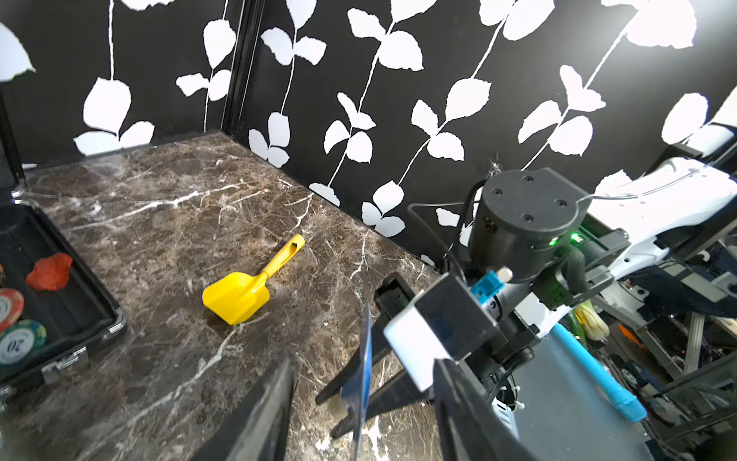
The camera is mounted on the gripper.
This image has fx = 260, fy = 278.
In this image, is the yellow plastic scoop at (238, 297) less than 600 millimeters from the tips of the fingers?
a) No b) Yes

b) Yes

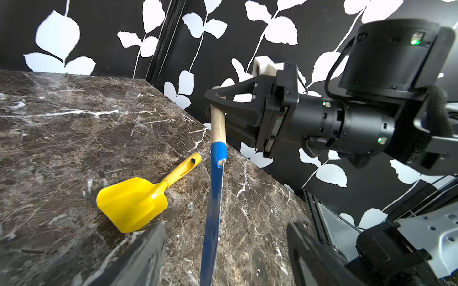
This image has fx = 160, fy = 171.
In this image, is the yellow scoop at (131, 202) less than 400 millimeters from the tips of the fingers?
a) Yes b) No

a) Yes

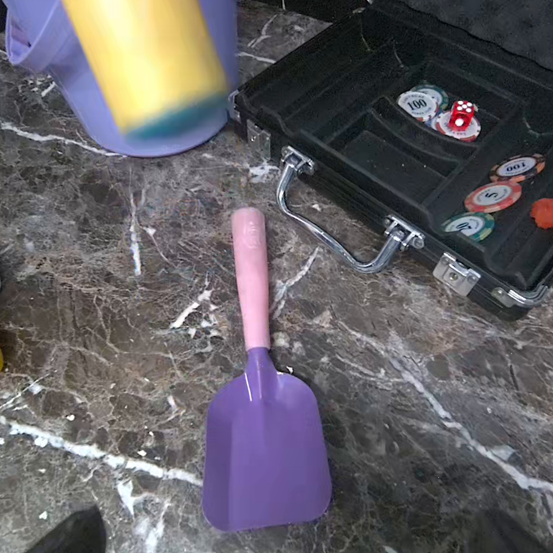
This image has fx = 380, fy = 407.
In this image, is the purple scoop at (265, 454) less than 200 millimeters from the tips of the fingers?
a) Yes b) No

a) Yes

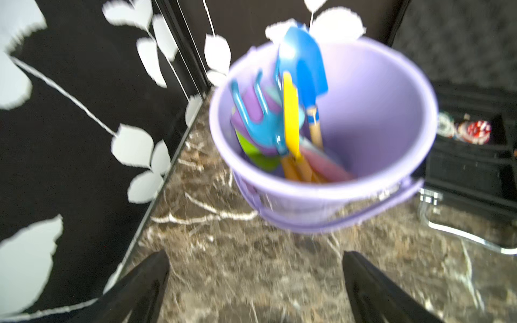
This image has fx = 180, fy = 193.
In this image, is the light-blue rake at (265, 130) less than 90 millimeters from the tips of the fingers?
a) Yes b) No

b) No

